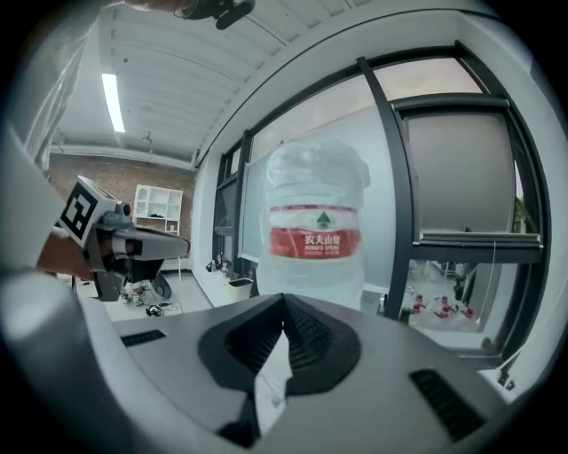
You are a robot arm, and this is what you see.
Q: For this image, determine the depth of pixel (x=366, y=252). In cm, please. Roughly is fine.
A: Approximately 71 cm.
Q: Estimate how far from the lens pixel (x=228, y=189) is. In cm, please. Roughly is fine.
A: I'd say 211 cm.
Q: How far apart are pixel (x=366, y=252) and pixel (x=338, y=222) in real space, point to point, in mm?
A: 630 mm
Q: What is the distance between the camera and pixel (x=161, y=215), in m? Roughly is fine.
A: Depth: 2.23 m.
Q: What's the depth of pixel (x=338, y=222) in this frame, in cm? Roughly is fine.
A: It's roughly 23 cm from the lens.
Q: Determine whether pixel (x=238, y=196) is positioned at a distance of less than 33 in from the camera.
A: no
